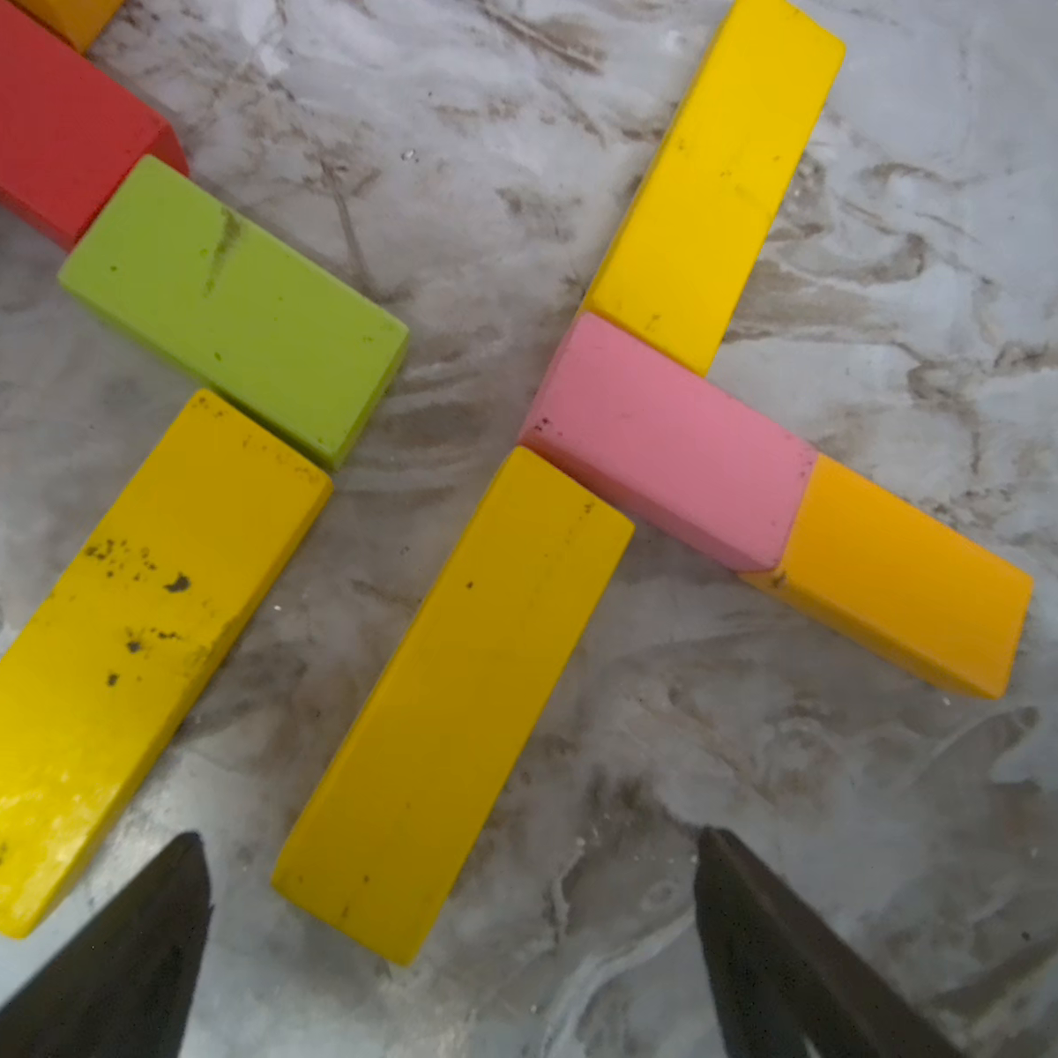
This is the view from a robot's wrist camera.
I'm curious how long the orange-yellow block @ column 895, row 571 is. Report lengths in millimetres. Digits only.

59

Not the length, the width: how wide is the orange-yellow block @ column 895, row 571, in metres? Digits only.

0.031

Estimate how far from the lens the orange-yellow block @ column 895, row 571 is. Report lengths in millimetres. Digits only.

131

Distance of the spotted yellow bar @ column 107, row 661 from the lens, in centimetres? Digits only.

10.5

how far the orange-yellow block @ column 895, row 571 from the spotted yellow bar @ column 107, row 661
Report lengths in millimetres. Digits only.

161

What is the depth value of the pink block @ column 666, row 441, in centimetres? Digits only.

12.5

